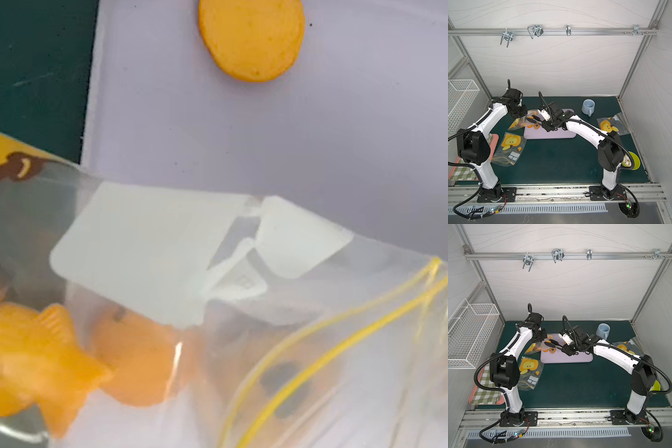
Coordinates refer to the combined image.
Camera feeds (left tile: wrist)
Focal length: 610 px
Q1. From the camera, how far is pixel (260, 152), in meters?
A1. 0.243 m

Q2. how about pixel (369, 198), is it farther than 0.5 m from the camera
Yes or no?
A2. no

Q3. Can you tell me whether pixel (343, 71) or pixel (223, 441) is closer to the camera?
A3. pixel (223, 441)

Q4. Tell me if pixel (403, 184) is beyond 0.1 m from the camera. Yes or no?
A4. yes

